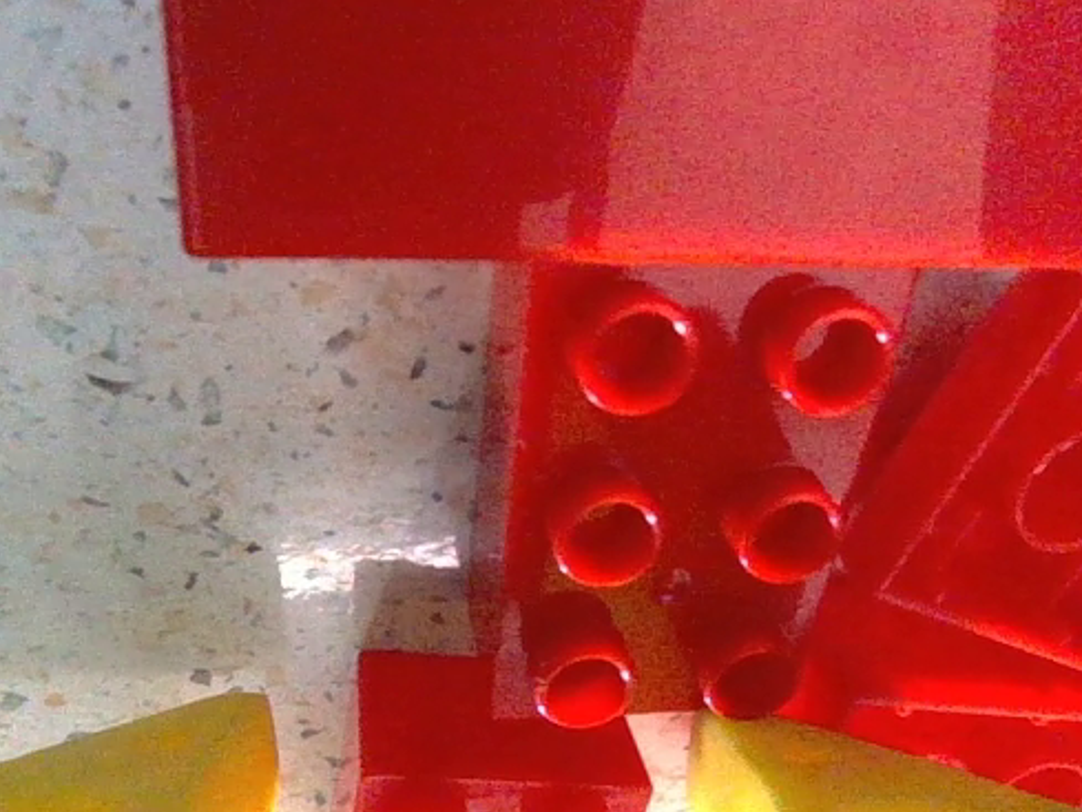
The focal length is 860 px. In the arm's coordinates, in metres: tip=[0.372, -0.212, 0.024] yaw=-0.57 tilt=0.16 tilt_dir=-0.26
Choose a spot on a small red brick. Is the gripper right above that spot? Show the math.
Small red brick: at (483, 799)
Where the gripper would land: (480, 746)
Offset right in the picture ≈ -0.001 m
Offset up in the picture ≈ 0.004 m
Picture right, in the arm's axes = (cos(yaw), sin(yaw)) = (cos(-0.57), sin(-0.57)) = (0.842, -0.540)
Picture up, in the arm's axes = (-sin(yaw), cos(yaw)) = (0.540, 0.842)
Move = offset right · picture right + offset up · picture up = -0.001 · (0.842, -0.540) + 0.004 · (0.540, 0.842) = (0.001, 0.004) m
Target = tip + move = (0.372, -0.212) + (0.001, 0.004) = (0.373, -0.208) m
Length of the move = √(0.001² + 0.004²) = 0.004 m
Lined up (within 0.02 m)? 0.004 < 0.02, so yes
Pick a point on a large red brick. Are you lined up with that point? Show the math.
Large red brick: at (649, 78)
Where the gripper would land: (480, 746)
Offset right in the picture ≈ 0.008 m
Offset up in the picture ≈ 0.068 m
Picture right, in the arm's axes = (cos(yaw), sin(yaw)) = (cos(-0.57), sin(-0.57)) = (0.842, -0.540)
Picture up, in the arm's axes = (-sin(yaw), cos(yaw)) = (0.540, 0.842)
Move = offset right · picture right + offset up · picture up = 0.008 · (0.842, -0.540) + 0.068 · (0.540, 0.842) = (0.043, 0.053) m
Target = tip + move = (0.372, -0.212) + (0.043, 0.053) = (0.415, -0.159) m
Length of the move = √(0.043² + 0.053²) = 0.068 m
Lined up (within 0.02 m)? 0.068 ≥ 0.02, so no
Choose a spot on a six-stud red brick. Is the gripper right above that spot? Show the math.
Six-stud red brick: at (680, 485)
Where the gripper would land: (480, 746)
Offset right in the picture ≈ 0.016 m
Offset up in the picture ≈ 0.035 m
Picture right, in the arm's axes = (cos(yaw), sin(yaw)) = (cos(-0.57), sin(-0.57)) = (0.842, -0.540)
Picture up, in the arm's axes = (-sin(yaw), cos(yaw)) = (0.540, 0.842)
Move = offset right · picture right + offset up · picture up = 0.016 · (0.842, -0.540) + 0.035 · (0.540, 0.842) = (0.032, 0.021) m
Target = tip + move = (0.372, -0.212) + (0.032, 0.021) = (0.404, -0.191) m
Length of the move = √(0.032² + 0.021²) = 0.038 m
Lined up (within 0.02 m)? 0.038 ≥ 0.02, so no
